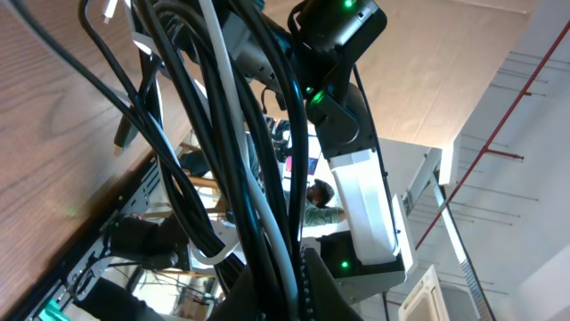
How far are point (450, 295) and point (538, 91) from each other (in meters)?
2.21

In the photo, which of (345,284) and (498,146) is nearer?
(345,284)

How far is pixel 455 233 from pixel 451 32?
9.364ft

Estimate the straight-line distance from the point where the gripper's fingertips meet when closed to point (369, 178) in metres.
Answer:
0.25

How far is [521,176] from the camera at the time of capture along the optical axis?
317.0cm

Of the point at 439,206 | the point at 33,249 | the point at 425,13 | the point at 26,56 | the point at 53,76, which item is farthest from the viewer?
the point at 439,206

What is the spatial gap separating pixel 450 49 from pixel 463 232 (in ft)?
12.07

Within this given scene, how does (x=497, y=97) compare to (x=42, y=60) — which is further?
(x=497, y=97)

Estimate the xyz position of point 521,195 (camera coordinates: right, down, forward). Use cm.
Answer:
(258.0, 38.1, 315.3)

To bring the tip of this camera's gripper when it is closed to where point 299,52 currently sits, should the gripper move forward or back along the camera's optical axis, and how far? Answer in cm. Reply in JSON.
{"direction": "forward", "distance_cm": 19.0}

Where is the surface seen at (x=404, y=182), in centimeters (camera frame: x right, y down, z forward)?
(173.8, 31.4, 427.1)

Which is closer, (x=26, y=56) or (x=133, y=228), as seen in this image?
(x=26, y=56)

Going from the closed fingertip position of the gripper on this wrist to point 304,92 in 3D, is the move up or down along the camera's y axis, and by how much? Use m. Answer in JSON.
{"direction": "up", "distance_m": 0.103}

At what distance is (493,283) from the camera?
10.545 ft

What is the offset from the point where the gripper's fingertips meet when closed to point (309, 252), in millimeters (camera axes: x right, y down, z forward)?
(8, -6, -9)

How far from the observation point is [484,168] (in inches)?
130.68

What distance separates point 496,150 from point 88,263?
383.3 cm

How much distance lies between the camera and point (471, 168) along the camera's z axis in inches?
127.71

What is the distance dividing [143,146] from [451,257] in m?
4.31

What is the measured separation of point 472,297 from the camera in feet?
8.47

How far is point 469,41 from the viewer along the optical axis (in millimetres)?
736

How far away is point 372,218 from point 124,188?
435 millimetres

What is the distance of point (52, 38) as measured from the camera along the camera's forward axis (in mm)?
312

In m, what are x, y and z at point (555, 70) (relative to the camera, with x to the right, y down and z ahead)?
(2.533, -0.851, 2.709)

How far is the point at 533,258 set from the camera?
2880 mm

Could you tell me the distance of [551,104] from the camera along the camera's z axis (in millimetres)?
2869

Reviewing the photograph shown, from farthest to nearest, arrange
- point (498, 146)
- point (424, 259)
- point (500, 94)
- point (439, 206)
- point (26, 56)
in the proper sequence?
1. point (424, 259)
2. point (439, 206)
3. point (498, 146)
4. point (500, 94)
5. point (26, 56)
